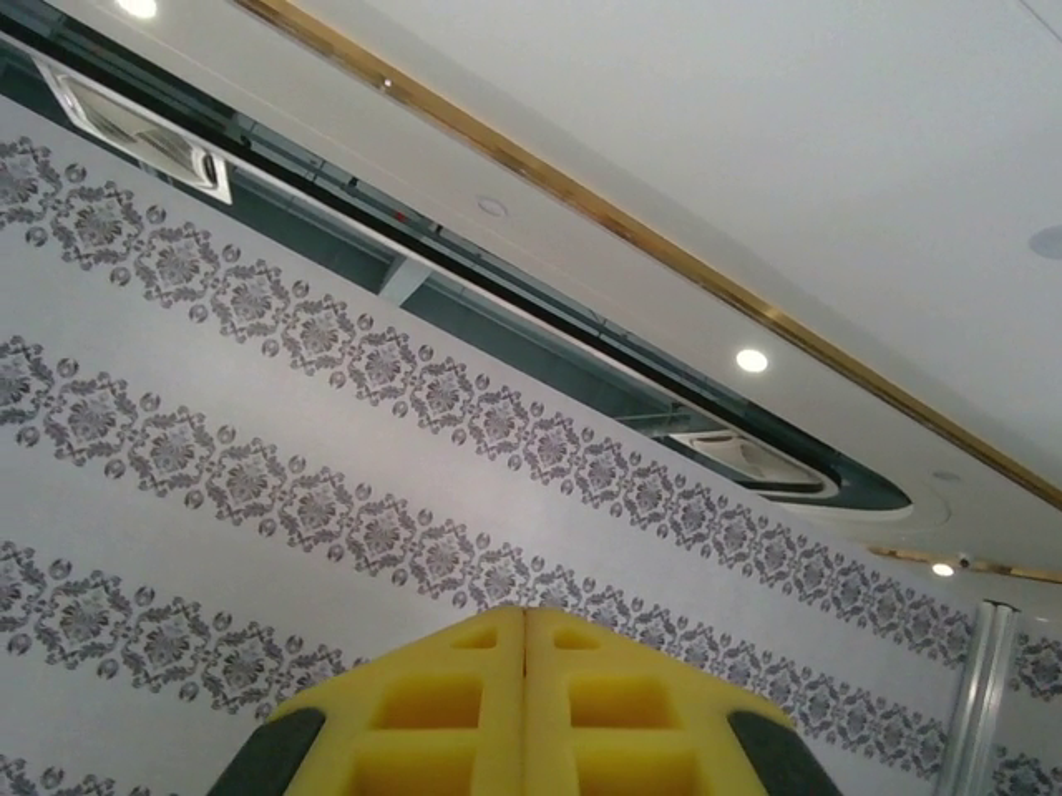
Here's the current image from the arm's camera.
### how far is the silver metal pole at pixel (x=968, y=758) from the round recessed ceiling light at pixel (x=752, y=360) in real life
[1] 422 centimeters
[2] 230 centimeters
[2]

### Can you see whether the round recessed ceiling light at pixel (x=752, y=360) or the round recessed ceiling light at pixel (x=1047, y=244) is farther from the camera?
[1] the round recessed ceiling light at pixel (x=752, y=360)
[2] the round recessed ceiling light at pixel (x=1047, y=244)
[1]

